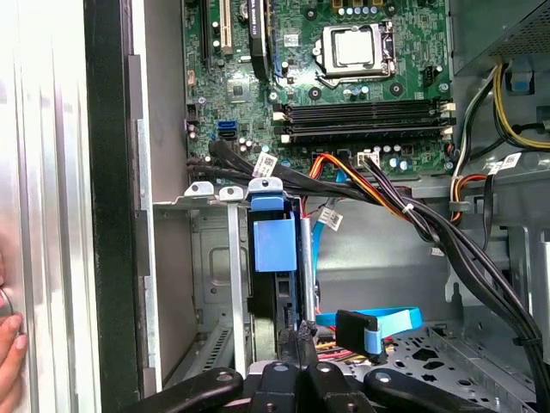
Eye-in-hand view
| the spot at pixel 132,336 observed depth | 15.8 cm |
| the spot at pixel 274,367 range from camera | 11.5 cm |
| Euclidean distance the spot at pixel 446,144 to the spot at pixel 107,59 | 28.1 cm |
